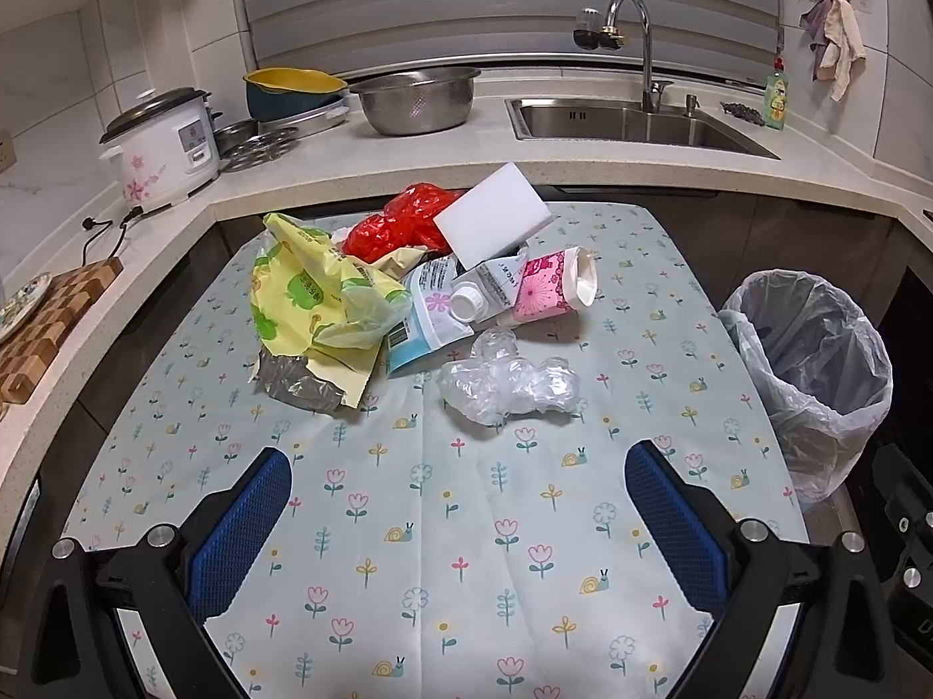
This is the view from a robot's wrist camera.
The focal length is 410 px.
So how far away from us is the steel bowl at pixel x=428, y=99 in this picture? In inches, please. 27.2in
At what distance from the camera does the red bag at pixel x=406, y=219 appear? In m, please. 0.425m
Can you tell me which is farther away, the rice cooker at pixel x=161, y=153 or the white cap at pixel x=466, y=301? The rice cooker
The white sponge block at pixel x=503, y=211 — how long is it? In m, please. 0.098m
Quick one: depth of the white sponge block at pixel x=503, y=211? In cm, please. 37.8cm
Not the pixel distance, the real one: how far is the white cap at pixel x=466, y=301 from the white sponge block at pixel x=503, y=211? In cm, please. 10.3cm
